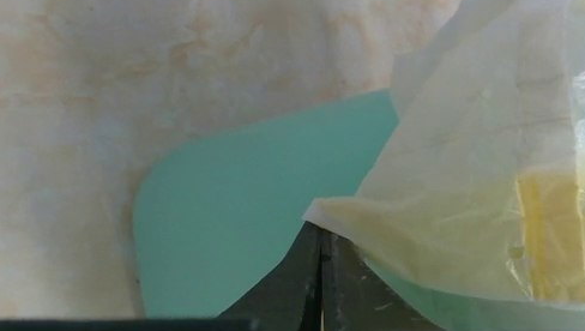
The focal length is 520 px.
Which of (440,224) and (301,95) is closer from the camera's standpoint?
(440,224)

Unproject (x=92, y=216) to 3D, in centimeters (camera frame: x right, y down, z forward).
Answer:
(-10.9, 2.8, 29.2)

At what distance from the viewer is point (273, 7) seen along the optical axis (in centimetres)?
38.6

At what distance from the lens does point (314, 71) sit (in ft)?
1.345

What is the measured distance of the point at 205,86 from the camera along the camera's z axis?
34.4cm

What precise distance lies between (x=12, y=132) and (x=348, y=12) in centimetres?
27.9

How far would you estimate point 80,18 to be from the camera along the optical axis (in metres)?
0.294

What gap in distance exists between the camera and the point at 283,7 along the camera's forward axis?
392mm

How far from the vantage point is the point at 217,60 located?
1.150 feet

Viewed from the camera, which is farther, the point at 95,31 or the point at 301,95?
the point at 301,95

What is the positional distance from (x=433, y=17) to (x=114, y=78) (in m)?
0.346

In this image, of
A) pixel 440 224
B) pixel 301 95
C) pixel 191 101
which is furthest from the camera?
pixel 301 95

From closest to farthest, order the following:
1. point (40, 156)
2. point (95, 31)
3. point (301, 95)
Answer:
point (40, 156) → point (95, 31) → point (301, 95)

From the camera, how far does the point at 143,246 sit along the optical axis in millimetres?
294

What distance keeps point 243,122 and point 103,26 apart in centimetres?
10.8

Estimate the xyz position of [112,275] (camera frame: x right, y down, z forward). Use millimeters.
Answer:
(-101, 61, 297)

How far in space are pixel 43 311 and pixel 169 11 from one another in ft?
0.617

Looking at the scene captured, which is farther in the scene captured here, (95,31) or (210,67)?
(210,67)

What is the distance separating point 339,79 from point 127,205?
8.07 inches

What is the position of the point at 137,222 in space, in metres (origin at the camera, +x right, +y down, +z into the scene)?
(-0.087, 0.032, 0.298)

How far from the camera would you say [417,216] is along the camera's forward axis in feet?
0.404

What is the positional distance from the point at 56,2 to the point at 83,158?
0.280ft

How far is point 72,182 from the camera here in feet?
0.939
